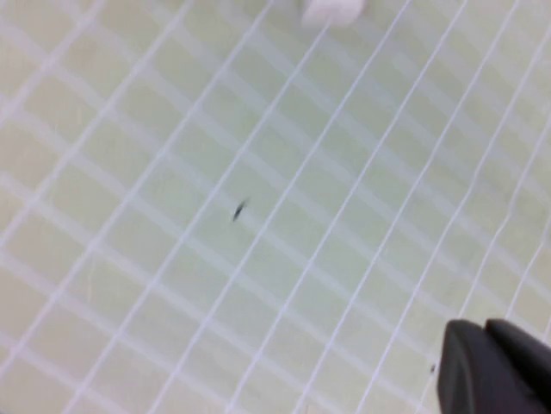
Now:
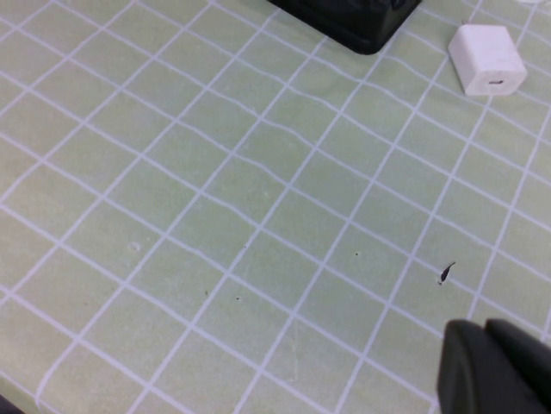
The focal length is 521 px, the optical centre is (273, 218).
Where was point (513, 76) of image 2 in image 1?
[349, 11]
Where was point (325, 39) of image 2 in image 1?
out of view
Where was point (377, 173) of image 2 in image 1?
[198, 103]
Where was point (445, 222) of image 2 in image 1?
[252, 159]
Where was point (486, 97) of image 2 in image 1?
[323, 25]
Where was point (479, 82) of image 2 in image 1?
[316, 12]
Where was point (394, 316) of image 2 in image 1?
[188, 244]
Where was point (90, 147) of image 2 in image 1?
out of view
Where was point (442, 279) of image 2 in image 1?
[237, 213]
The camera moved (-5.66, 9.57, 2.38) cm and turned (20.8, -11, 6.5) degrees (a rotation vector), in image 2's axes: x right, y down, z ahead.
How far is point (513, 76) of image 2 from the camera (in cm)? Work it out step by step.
In image 1: (349, 11)
Lens distortion: small
Corrected for the turn = (349, 11) rotated by (-20.8, 11, -6.5) degrees = (433, 194)
Shift in y = 194 - 76 = 118 px
Pixels from centre = 194 - 218 = -24 px
Depth = (focal length × move down - pixels from centre × move ahead) / shift = (521 × 9.57 - (-24) × 2.38) / 118 = (4985.97 - (-57.12)) / 118 = 5043.09 / 118 = 42.7 cm
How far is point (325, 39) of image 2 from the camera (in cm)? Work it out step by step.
In image 1: out of view, so can't triangulate
Estimated depth ≈ 44.3 cm
